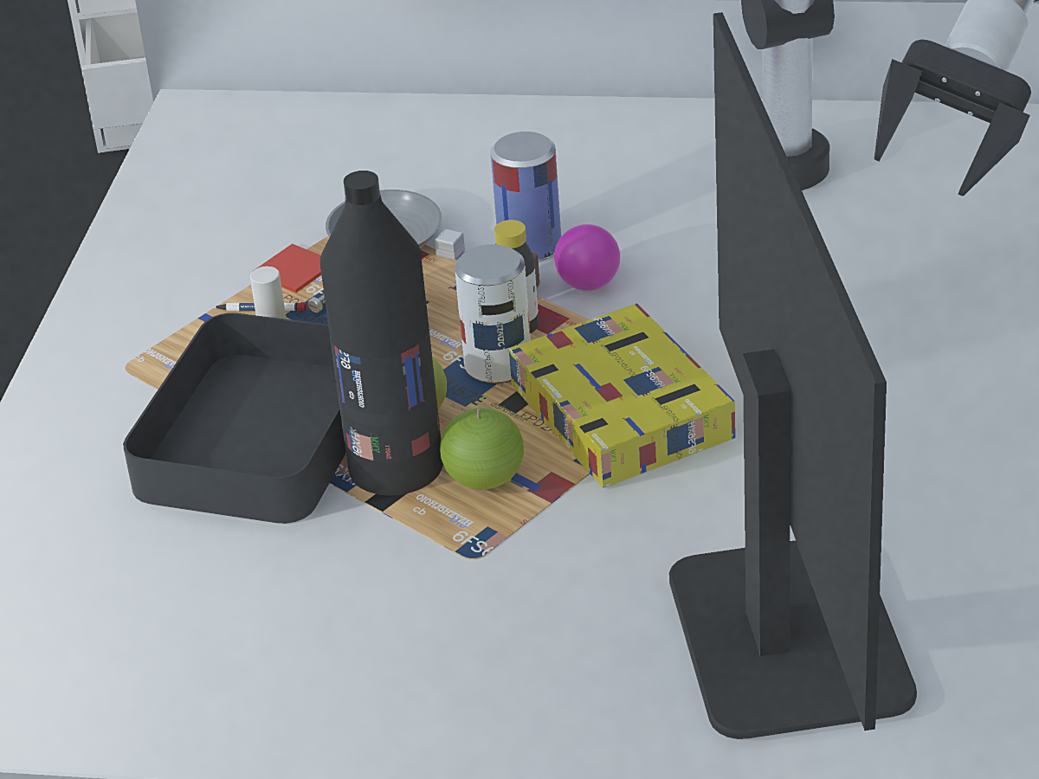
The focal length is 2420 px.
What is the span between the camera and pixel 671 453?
2210mm

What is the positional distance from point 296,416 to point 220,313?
20.4 cm

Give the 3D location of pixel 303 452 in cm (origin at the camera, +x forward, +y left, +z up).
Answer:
(225.9, 20.1, -5.8)

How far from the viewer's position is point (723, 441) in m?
2.233

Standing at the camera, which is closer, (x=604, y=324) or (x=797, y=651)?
(x=797, y=651)

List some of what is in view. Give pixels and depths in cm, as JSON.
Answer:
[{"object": "can", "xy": [528, 188], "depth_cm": 243.5}, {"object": "pen", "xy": [251, 306], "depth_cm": 244.8}]

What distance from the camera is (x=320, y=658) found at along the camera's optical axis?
2.041 meters

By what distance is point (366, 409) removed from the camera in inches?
84.59

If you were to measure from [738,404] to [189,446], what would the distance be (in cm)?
51.8

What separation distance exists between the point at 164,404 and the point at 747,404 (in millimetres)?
648

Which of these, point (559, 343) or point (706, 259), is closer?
point (559, 343)

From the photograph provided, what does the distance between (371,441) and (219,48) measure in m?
0.786

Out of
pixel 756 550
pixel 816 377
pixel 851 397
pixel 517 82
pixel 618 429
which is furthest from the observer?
pixel 517 82

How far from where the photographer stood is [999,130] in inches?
89.61

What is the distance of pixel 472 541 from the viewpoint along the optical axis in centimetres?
214.6

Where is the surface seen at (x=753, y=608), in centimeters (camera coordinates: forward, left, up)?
(199.3, -19.3, -18.0)

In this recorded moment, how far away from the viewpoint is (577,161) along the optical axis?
264.5 cm

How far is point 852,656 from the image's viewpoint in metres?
1.745
